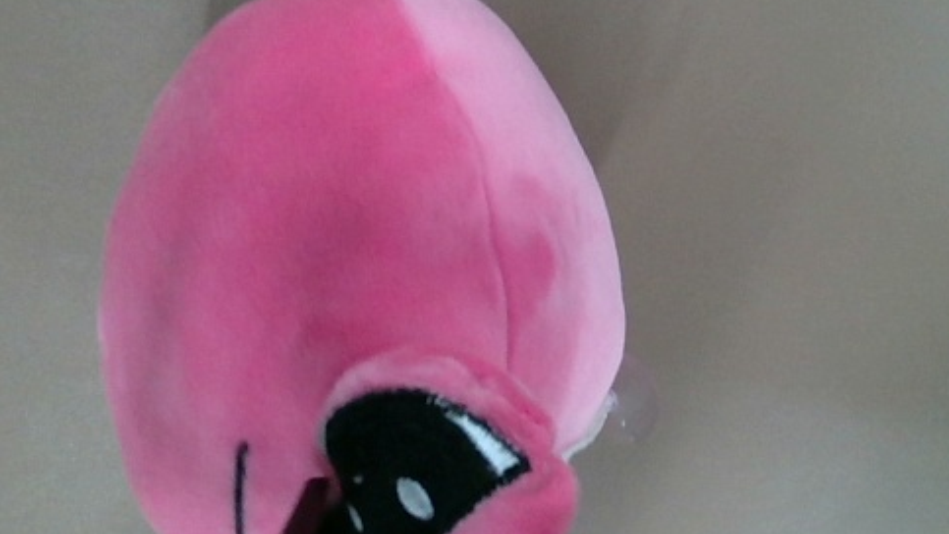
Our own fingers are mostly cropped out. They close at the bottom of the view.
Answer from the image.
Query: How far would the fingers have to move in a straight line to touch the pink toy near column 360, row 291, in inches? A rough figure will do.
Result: 2 in
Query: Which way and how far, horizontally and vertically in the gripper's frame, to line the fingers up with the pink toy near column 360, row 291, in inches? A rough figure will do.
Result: left: 1 in and up: 2 in
